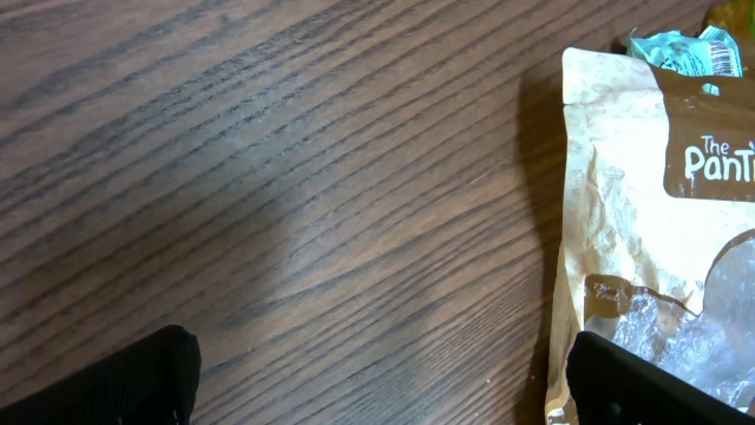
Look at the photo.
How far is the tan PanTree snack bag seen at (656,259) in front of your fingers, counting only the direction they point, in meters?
About 0.066 meters, forward only.
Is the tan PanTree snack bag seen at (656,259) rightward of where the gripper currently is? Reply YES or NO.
YES
